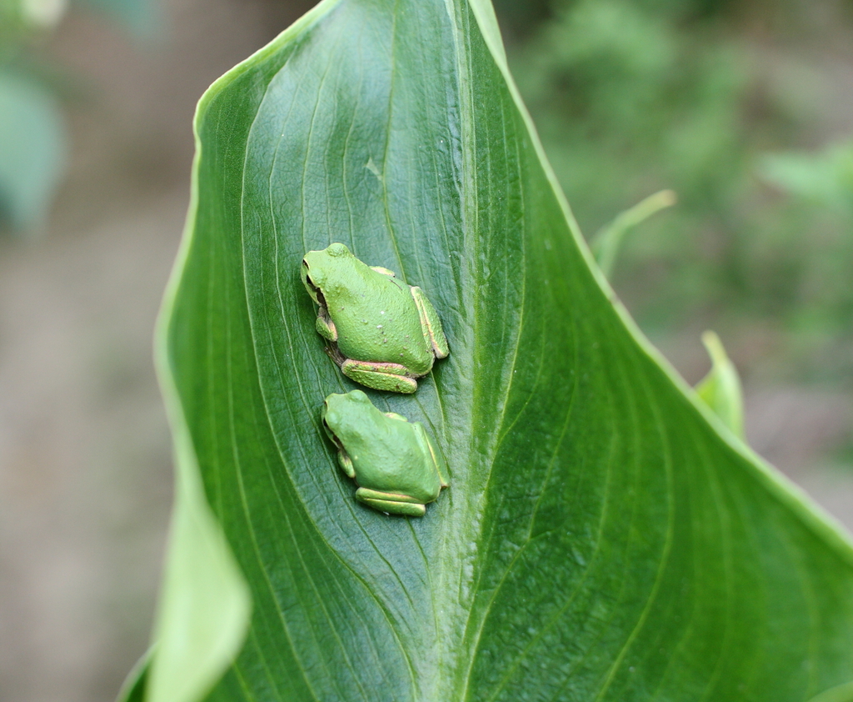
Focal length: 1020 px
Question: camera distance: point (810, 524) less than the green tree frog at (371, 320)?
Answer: yes

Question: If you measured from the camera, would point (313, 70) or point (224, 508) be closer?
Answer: point (224, 508)

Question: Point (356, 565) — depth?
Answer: about 186 millimetres

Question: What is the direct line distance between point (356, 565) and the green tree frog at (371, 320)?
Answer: about 51 millimetres

